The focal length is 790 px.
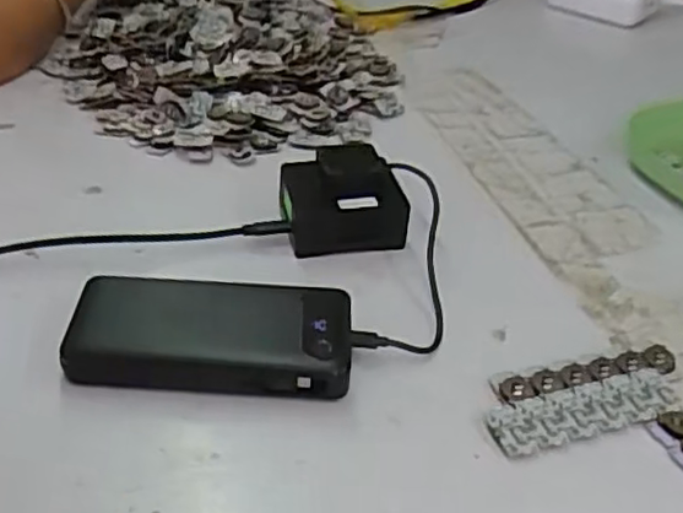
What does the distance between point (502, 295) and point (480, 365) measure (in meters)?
0.071

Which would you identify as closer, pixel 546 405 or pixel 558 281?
pixel 546 405

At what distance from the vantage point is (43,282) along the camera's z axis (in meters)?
0.488

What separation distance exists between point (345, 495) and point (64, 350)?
6.59 inches

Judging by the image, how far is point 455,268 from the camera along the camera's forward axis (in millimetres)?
525

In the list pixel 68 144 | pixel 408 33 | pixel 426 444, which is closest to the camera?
pixel 426 444

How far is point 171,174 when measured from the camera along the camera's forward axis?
59.7cm

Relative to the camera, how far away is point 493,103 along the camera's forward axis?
2.438 feet

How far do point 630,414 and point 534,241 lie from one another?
0.164 meters

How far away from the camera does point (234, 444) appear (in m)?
0.399

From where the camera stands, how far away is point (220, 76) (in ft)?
2.293

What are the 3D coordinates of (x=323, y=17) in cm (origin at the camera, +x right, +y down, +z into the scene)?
(-2.1, -24.3, 84.1)

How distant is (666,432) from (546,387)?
0.208 ft

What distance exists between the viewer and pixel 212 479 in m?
0.378

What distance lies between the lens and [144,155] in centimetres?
62.1

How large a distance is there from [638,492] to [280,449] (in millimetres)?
177

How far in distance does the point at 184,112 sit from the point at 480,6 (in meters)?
0.460

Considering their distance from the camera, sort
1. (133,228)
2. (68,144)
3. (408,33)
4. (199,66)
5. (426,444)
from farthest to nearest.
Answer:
(408,33) → (199,66) → (68,144) → (133,228) → (426,444)

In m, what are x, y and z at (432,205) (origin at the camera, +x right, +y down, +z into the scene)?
(0.062, -0.034, 0.561)

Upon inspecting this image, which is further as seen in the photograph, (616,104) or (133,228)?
(616,104)

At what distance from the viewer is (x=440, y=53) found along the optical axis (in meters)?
0.856

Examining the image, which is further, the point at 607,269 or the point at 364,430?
the point at 607,269

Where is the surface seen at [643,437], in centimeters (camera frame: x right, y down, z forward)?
(15.7, 9.5, 42.3)
